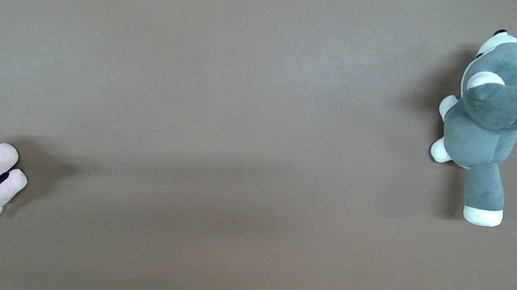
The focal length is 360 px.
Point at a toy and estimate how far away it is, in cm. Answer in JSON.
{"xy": [507, 84], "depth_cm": 44.5}
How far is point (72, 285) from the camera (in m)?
0.72
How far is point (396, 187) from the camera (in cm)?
62.9
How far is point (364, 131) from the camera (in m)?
0.61
